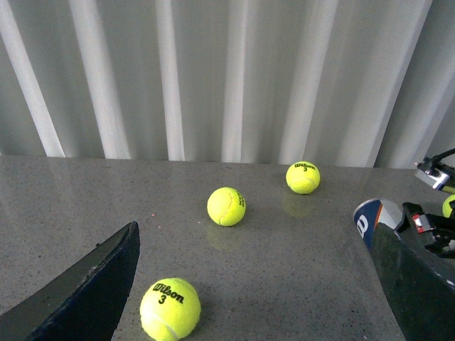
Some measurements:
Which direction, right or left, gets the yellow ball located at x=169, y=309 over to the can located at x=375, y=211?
right
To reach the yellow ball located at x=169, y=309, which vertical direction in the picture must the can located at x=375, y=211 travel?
down
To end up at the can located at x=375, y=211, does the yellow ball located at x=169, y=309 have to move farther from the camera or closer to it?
farther
